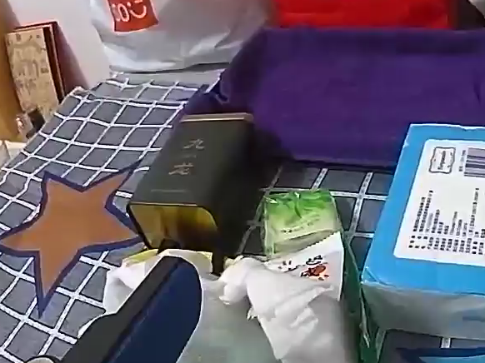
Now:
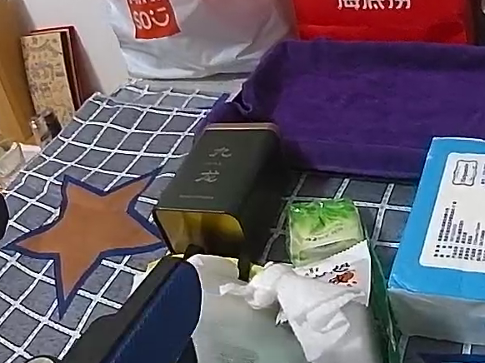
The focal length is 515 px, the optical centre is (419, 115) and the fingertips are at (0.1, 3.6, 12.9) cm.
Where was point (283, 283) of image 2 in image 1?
[252, 278]
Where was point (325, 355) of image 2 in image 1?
[294, 351]
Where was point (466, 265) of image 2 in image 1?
[441, 256]
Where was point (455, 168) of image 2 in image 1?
[432, 156]
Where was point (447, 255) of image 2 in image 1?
[422, 246]
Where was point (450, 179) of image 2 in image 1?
[427, 167]
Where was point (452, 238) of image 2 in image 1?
[427, 228]
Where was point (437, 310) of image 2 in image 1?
[413, 303]
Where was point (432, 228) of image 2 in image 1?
[407, 218]
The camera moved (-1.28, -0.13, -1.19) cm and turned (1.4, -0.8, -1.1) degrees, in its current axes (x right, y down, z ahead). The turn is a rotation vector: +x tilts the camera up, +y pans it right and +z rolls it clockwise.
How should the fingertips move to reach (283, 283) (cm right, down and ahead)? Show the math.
Same point in image 1: (252, 278)
Lens distortion: too large to triangulate
Estimated depth ≈ 28.1 cm
Right of the camera ≈ -7.9 cm
Down from the camera ≈ 9.8 cm
From the fingertips = (right, down, depth) - fingertips = (-7.9, 9.8, 28.1) - (0.1, 3.6, 12.9) = (-8.0, 6.2, 15.2) cm
Between the fingers? no
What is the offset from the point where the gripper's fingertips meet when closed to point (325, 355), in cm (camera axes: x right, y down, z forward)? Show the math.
Same point in image 1: (294, 351)
Lens distortion: too large to triangulate
Estimated depth ≈ 24.3 cm
Right of the camera ≈ -4.9 cm
Down from the camera ≈ 12.5 cm
From the fingertips = (right, down, depth) - fingertips = (-4.9, 12.5, 24.3) - (0.1, 3.6, 12.9) = (-5.0, 8.9, 11.4) cm
Between the fingers? no
